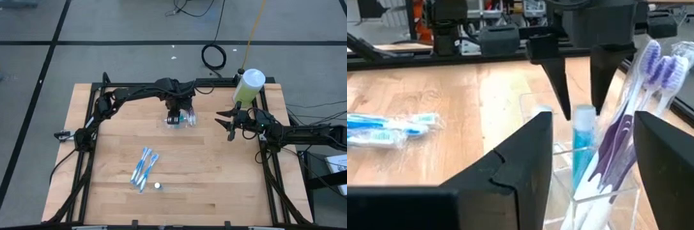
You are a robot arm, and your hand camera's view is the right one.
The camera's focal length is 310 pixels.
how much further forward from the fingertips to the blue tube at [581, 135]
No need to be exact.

Looks like 0.15 m.

